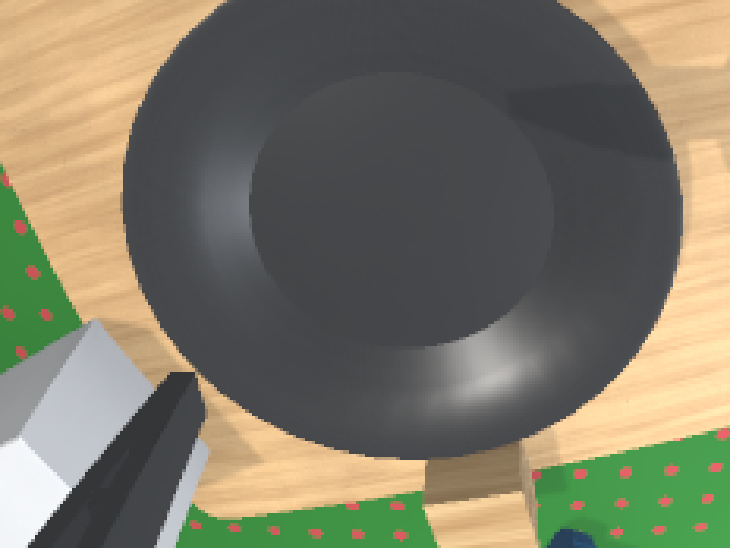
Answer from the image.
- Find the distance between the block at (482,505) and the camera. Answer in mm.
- About 270 millimetres.
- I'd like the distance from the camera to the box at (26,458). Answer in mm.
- About 241 millimetres.
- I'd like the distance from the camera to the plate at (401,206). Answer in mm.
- About 250 millimetres.
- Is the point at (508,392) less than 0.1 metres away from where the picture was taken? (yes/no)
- No.
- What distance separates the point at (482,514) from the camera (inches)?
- About 10.7 inches.
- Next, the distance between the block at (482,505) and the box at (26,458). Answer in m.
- About 0.156 metres.
